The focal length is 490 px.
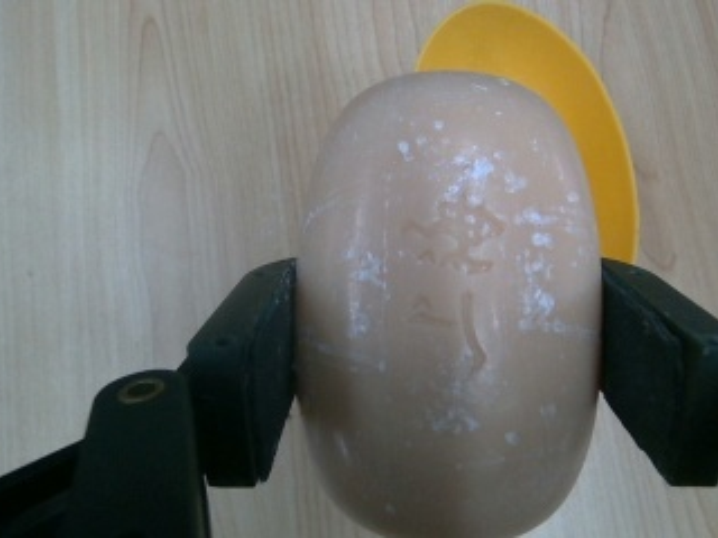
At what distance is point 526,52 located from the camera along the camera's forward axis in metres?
0.18

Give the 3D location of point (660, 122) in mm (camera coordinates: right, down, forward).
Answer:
(142, -69, 216)

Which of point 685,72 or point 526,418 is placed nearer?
point 526,418

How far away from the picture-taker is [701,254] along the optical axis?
0.20 meters

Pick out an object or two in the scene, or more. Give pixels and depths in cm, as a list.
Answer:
- yellow bowl (571, 101): 17.4 cm
- soap (447, 301): 6.6 cm

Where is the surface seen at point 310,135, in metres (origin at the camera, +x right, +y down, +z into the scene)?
(-0.022, -0.062, 0.231)

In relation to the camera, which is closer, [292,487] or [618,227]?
[618,227]

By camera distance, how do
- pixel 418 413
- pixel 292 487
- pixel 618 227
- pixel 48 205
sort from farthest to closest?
pixel 48 205 > pixel 292 487 > pixel 618 227 > pixel 418 413

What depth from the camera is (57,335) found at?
0.755 feet

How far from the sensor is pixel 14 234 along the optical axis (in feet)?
0.79

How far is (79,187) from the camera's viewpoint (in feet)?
0.79

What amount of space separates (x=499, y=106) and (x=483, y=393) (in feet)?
0.15

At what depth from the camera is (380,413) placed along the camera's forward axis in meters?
0.07

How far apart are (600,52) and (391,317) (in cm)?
22.2

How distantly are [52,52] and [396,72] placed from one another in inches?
6.62

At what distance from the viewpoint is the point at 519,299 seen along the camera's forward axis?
6.7 centimetres

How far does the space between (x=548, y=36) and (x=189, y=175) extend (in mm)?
166

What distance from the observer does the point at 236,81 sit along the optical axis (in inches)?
9.41
